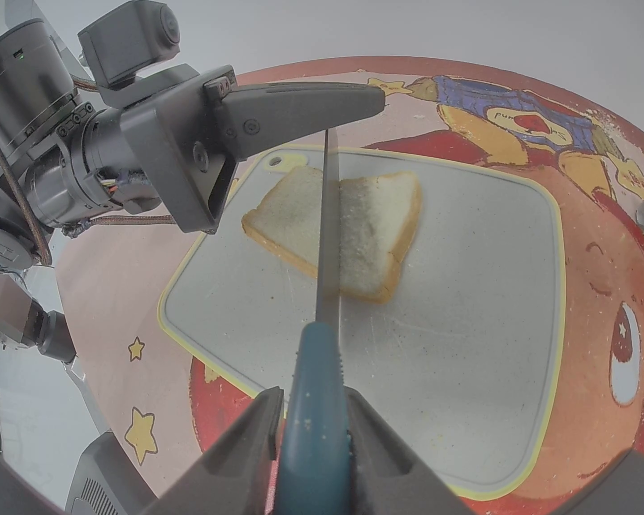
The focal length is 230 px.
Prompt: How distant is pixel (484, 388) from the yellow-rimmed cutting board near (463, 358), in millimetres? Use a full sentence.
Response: The direct distance between the yellow-rimmed cutting board near (463, 358) and pixel (484, 388) works out to 19 millimetres.

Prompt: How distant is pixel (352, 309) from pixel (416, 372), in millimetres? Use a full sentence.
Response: The direct distance between pixel (416, 372) and pixel (352, 309) works out to 47 millimetres.

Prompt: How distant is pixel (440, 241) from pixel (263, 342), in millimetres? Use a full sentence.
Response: The direct distance between pixel (263, 342) and pixel (440, 241) works out to 122 millimetres.

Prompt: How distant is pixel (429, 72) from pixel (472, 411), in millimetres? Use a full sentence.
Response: The direct distance between pixel (472, 411) and pixel (429, 72) works out to 384 millimetres.

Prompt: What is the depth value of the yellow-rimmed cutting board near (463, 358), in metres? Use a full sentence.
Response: The yellow-rimmed cutting board near (463, 358) appears at a camera distance of 0.100 metres.

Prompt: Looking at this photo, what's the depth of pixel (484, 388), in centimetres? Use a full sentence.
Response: The distance from the camera to pixel (484, 388) is 8.9 centimetres.

